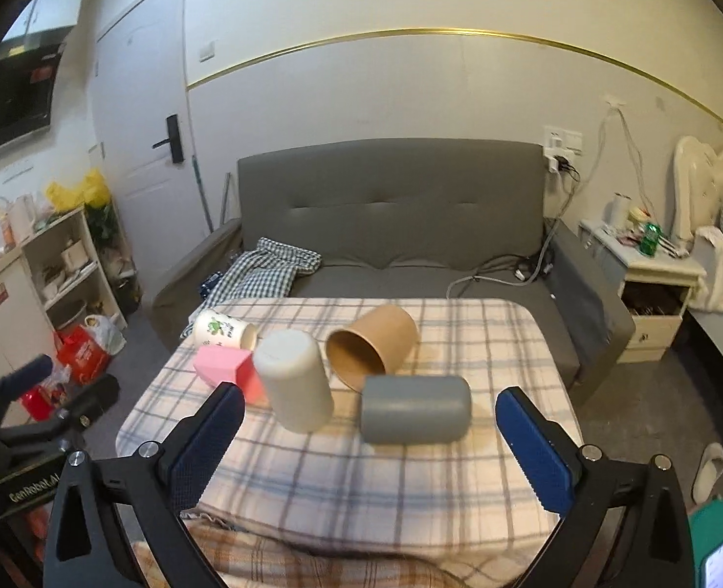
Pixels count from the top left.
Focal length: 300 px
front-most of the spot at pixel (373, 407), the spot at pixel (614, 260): spot at pixel (373, 407)
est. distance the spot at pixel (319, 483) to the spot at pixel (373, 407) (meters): 0.097
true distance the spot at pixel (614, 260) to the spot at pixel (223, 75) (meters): 1.667
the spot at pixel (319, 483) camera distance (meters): 0.249
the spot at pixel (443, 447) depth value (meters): 0.272
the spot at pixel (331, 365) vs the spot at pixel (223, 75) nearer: spot at pixel (331, 365)
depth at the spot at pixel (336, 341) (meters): 0.359
